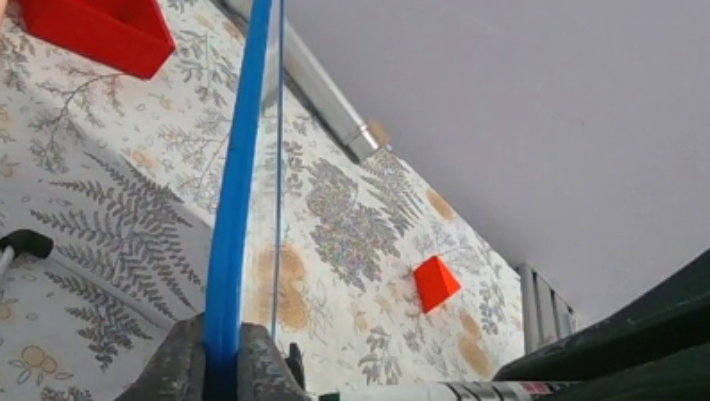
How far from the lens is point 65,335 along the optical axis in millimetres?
324

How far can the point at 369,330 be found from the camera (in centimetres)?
53.6

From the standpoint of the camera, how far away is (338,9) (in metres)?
0.807

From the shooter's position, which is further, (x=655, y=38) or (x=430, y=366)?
(x=655, y=38)

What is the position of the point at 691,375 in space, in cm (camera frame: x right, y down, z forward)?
(9.9, 5.3, 24.5)

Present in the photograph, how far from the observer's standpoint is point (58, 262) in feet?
1.152

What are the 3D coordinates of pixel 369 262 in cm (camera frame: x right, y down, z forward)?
(0.9, 4.9, 60.7)

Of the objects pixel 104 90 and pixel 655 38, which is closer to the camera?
pixel 104 90

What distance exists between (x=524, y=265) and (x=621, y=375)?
25.60 inches

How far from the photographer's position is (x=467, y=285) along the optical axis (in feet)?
2.403

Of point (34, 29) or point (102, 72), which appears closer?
point (34, 29)

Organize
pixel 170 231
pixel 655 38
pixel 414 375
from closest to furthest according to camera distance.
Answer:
pixel 170 231 < pixel 414 375 < pixel 655 38

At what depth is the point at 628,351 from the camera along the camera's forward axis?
0.265 metres

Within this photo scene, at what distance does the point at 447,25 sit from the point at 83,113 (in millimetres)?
451

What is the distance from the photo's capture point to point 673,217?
0.854 metres

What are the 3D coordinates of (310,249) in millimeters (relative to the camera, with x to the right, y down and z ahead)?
(-34, 35, 548)

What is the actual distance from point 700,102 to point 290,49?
39.9cm

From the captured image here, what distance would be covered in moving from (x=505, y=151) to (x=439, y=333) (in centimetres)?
29.4

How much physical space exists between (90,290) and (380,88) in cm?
52.8

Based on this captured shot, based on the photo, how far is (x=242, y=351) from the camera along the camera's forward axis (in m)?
0.121

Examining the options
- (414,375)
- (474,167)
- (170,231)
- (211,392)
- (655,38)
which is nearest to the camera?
(211,392)

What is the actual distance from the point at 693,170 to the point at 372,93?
328mm

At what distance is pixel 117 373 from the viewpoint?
0.334m
